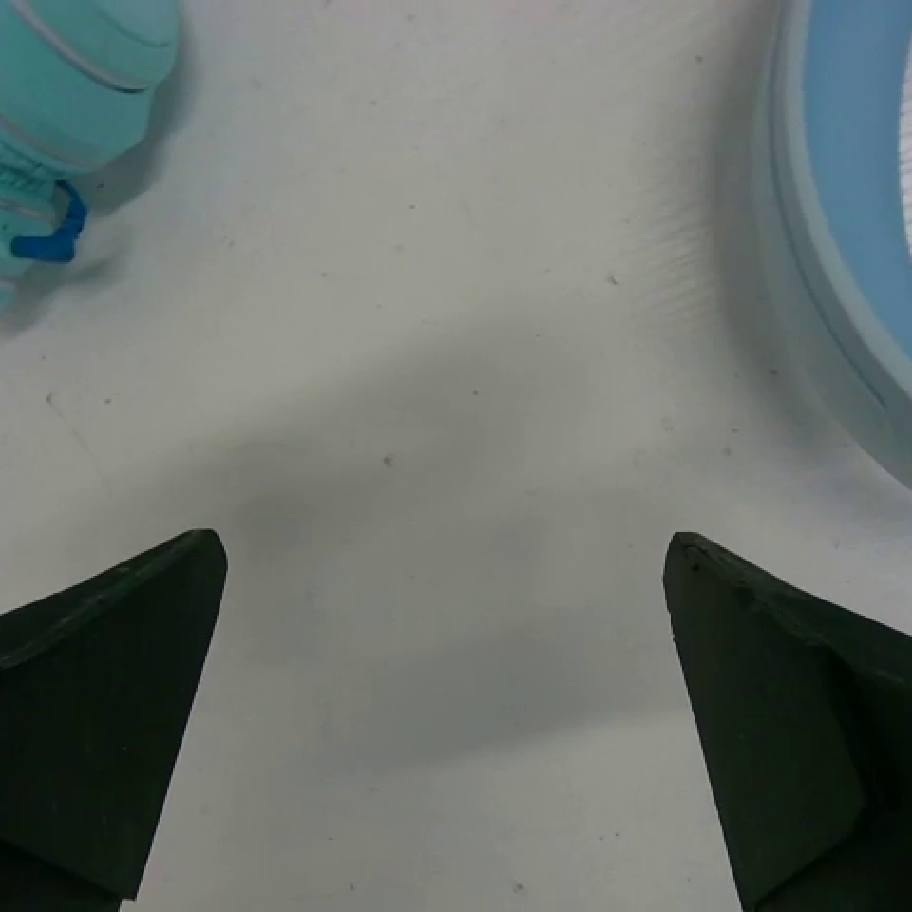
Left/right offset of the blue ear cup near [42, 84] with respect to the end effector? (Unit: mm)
96 mm left, roughly.
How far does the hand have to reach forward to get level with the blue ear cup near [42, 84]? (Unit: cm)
Approx. 10.0 cm.
